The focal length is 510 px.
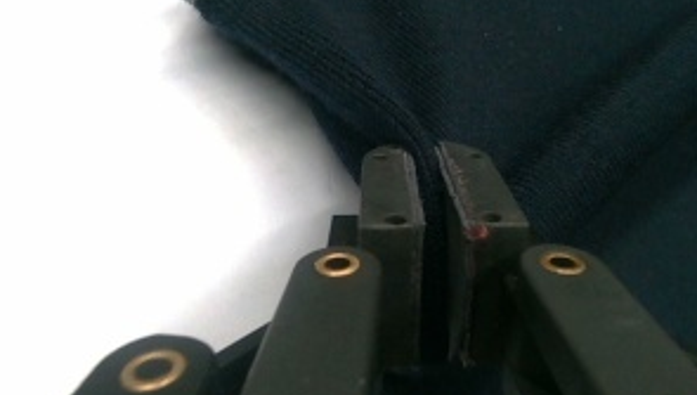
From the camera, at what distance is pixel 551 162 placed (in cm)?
13.8

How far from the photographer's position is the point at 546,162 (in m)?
0.14

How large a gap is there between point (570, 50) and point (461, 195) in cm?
10.0

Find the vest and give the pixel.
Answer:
(627, 79)

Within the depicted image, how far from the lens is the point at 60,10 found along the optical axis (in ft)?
0.57

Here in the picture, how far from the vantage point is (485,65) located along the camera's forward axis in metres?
0.16

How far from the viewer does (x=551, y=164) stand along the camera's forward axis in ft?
0.45

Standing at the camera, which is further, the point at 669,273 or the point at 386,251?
the point at 669,273

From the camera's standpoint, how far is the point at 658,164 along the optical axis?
0.16 m

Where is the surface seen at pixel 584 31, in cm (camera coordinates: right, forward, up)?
(8.1, 17.1, 5.7)

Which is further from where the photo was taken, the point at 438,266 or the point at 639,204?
the point at 639,204

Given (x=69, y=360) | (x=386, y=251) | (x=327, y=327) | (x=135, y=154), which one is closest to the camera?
(x=327, y=327)

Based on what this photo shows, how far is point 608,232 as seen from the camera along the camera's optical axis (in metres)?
0.15

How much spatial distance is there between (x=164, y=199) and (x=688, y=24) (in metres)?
0.18

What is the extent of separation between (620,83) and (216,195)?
0.418 feet

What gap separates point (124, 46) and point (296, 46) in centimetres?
6.5

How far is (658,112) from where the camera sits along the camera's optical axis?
6.01 inches

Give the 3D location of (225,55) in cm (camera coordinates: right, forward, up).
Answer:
(-3.8, 16.9, 4.5)
